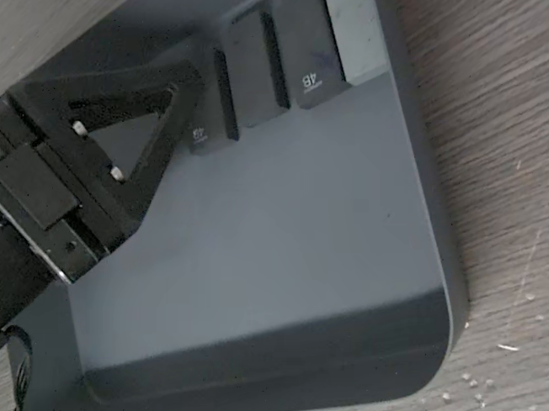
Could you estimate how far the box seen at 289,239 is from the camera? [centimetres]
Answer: 27.1cm.
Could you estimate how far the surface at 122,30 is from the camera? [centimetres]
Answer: 29.0cm.
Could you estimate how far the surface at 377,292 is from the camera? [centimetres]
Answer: 24.1cm.
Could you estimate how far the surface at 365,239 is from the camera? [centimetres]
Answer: 24.5cm.
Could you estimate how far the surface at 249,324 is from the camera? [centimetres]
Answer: 28.7cm.
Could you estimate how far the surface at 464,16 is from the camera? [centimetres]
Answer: 22.0cm.
